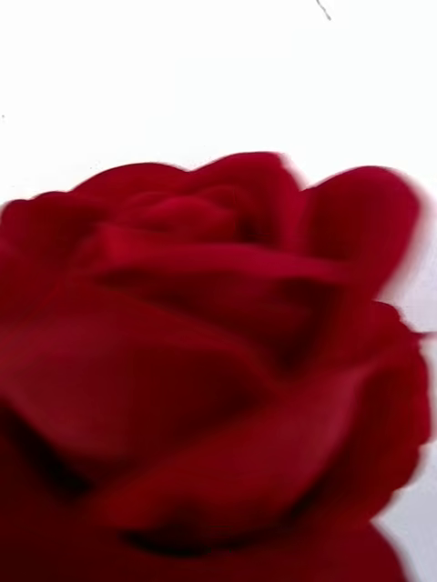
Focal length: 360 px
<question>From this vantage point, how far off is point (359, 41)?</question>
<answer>8.4 cm</answer>
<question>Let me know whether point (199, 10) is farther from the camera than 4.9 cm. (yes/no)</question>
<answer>yes</answer>
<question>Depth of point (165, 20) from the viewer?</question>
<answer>9.3 cm</answer>
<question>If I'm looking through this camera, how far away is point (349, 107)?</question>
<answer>8.6 cm</answer>
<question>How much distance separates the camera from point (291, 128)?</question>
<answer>9.0 cm</answer>
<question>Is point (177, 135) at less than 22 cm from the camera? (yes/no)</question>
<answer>yes</answer>
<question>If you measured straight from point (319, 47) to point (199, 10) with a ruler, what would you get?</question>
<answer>3.2 cm</answer>
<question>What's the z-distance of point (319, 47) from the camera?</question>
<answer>8.5 cm</answer>
